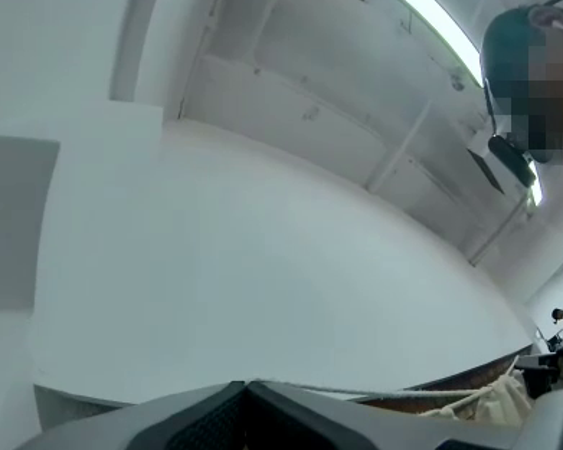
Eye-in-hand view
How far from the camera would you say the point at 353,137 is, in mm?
roughly 1874 millimeters
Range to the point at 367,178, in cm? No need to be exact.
roughly 213 centimeters
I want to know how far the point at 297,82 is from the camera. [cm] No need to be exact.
roughly 170 centimeters
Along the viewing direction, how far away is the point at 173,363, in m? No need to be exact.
roughly 0.24 meters
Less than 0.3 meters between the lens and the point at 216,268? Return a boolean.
false
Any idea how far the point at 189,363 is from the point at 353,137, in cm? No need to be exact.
roughly 203 centimeters
